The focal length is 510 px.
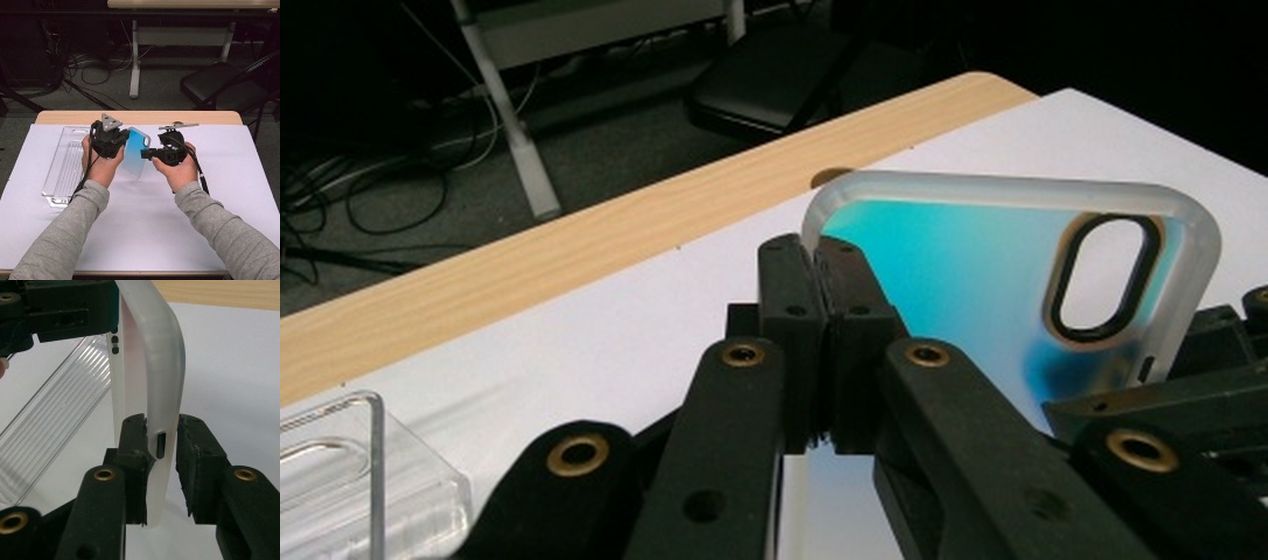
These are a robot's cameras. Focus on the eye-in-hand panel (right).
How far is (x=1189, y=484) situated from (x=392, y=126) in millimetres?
1725

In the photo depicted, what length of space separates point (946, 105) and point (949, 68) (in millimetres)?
906

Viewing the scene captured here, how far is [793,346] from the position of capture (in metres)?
0.082

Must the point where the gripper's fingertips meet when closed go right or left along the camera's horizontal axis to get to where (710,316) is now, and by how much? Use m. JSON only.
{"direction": "left", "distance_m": 0.046}

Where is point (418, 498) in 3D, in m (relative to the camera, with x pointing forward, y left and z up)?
(0.225, 0.159, -0.098)

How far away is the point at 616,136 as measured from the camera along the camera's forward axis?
61.66 inches

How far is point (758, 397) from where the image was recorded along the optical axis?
2.60 inches

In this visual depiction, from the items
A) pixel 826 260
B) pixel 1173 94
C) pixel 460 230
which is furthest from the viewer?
pixel 460 230

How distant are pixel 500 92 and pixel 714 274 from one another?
4.390 feet

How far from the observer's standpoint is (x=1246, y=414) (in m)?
0.089

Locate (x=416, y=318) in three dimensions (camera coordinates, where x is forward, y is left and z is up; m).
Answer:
(0.326, 0.232, -0.025)

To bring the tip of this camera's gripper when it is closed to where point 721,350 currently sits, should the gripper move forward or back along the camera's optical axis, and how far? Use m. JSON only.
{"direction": "back", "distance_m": 0.036}

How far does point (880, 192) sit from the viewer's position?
4.41 inches

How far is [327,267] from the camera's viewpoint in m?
1.228

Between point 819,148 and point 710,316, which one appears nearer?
point 710,316

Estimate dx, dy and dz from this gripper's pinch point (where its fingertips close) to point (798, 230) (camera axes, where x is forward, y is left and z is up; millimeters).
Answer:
(231, -8, 36)

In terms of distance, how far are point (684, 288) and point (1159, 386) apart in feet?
0.814

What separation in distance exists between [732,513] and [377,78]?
1.615 m

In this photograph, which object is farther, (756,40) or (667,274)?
(756,40)

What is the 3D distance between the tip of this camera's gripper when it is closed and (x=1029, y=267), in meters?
0.051

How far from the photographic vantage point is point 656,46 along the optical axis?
196.7 cm

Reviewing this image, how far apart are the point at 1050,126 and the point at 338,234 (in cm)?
160.5

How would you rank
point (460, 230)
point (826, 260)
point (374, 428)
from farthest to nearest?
point (460, 230) → point (374, 428) → point (826, 260)

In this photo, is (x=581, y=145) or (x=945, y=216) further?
(x=581, y=145)

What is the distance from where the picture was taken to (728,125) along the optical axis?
0.881 m

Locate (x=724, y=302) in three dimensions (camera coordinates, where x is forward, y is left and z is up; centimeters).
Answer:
(30.2, 2.9, -1.3)

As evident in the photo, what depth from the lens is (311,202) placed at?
4.529ft
